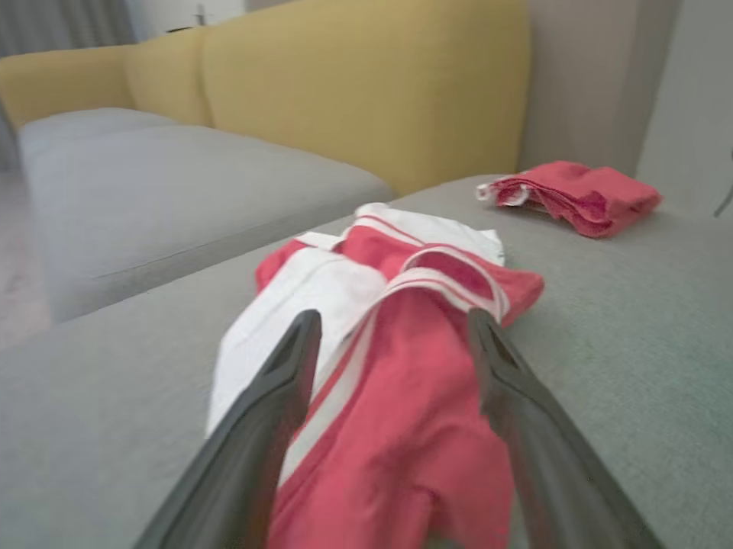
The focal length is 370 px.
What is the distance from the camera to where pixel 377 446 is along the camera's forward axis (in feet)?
0.409

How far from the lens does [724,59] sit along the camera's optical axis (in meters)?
0.708

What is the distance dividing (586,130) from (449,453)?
2.753 feet

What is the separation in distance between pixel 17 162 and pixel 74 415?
11.261 ft

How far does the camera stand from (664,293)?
275 millimetres

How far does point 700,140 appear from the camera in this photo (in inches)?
30.89

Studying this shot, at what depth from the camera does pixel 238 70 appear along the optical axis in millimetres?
1162

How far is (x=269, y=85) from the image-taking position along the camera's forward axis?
1.044 m

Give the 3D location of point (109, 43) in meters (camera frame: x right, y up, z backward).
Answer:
(-1.856, 1.672, -2.800)

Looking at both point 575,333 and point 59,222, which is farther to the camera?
point 59,222

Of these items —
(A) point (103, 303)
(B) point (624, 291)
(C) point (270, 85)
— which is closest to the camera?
(B) point (624, 291)

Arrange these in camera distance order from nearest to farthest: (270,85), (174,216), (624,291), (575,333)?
1. (575,333)
2. (624,291)
3. (174,216)
4. (270,85)

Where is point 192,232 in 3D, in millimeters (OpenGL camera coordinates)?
(-240, 57, -535)

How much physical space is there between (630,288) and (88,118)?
227.0cm

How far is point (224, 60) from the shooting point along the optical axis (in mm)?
1224

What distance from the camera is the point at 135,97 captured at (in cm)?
219.4

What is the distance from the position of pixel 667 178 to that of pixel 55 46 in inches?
141.44

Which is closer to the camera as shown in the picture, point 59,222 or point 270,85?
point 59,222

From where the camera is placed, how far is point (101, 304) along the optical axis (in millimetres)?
466

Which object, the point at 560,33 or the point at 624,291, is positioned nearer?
the point at 624,291

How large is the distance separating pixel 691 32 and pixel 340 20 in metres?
0.742

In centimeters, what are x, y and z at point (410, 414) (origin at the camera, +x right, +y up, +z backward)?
(1.6, -5.0, -12.9)

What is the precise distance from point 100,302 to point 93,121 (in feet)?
5.344
